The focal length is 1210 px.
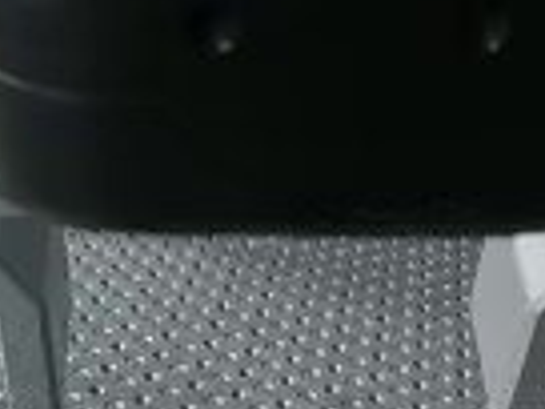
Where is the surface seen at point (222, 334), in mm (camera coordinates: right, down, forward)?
(-24, 62, 581)

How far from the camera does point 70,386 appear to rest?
0.517 m

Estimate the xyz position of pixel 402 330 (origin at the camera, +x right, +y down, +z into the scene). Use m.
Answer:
(0.065, 0.063, 0.614)

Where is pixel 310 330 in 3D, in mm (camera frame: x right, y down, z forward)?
(19, 62, 598)

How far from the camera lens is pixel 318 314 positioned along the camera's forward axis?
61.4 centimetres

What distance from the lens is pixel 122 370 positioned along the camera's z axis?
53.6 centimetres

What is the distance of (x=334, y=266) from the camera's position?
67.0cm

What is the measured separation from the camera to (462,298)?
659 millimetres

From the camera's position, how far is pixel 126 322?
57.8 cm

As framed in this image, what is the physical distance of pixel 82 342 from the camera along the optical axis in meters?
0.553

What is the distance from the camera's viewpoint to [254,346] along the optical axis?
1.887 feet

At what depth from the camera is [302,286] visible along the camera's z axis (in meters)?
0.640
